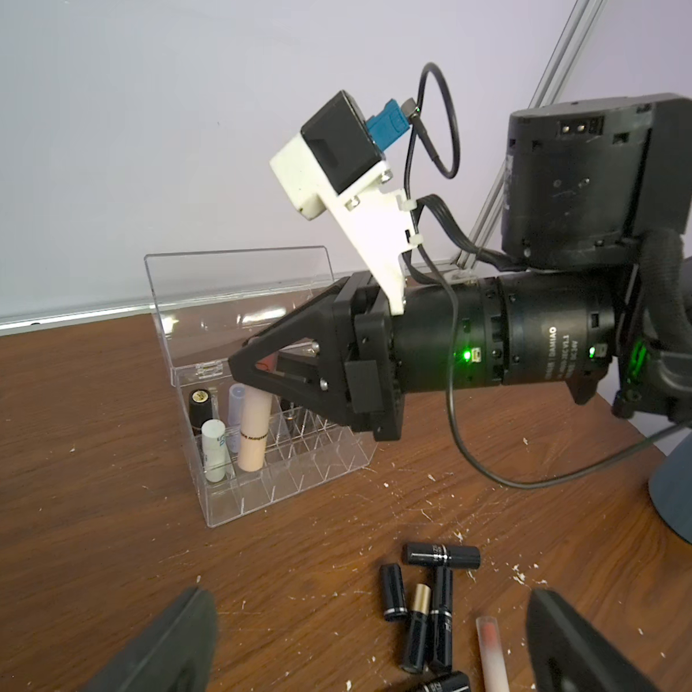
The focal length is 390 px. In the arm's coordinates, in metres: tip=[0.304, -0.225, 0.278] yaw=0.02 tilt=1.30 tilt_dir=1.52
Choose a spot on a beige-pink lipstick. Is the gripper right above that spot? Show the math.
Beige-pink lipstick: at (254, 431)
Spot straight below the gripper: below the image
Offset right in the image ≈ -0.047 m
Offset up in the image ≈ 0.134 m
Image right, in the arm's axes = (cos(yaw), sin(yaw)) = (cos(0.02), sin(0.02)) = (1.000, 0.020)
Image up, in the arm's axes = (-sin(yaw), cos(yaw)) = (-0.020, 1.000)
Move = offset right × image right + offset up × image up = -0.047 × (1.000, 0.020) + 0.134 × (-0.020, 1.000) = (-0.050, 0.133) m
Goal = tip + move = (0.304, -0.225) + (-0.050, 0.133) = (0.254, -0.092) m
Length of the move = √((-0.050)² + 0.133²) = 0.142 m
Lined up (within 0.02 m)? 0.142 ≥ 0.02, so no
